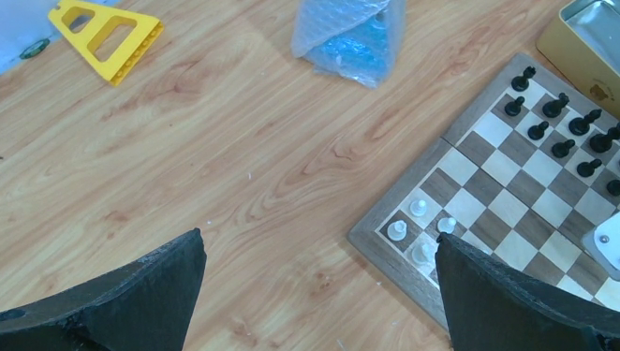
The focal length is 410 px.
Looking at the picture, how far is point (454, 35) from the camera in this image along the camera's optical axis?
1.588 ft

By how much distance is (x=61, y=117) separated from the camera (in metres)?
0.472

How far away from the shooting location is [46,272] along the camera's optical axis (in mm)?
413

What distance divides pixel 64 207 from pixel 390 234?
13.48 inches

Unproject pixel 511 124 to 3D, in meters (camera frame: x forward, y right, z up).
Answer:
(0.415, 0.210, 0.054)

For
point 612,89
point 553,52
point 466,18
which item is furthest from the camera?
point 466,18

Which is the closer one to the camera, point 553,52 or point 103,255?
point 103,255

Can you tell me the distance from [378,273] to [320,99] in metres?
0.203

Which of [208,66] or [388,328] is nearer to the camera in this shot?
[388,328]

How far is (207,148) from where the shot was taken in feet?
1.477

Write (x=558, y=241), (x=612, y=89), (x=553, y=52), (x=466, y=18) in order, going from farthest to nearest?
1. (x=466, y=18)
2. (x=553, y=52)
3. (x=612, y=89)
4. (x=558, y=241)

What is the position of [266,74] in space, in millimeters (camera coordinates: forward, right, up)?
(478, -50, 117)

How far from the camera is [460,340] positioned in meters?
0.120

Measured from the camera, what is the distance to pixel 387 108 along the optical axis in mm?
456

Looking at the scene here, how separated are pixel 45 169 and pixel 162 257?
1.384 feet

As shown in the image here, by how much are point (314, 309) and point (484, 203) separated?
195 millimetres

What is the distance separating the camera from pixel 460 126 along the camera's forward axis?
416 mm

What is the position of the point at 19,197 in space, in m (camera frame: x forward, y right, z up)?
(0.442, -0.313, -0.023)

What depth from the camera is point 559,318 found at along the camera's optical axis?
2.86 inches

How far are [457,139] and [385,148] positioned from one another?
0.246ft

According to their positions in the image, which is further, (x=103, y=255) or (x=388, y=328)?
(x=103, y=255)

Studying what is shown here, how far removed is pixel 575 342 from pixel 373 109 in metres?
0.404

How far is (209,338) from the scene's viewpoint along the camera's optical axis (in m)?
0.384
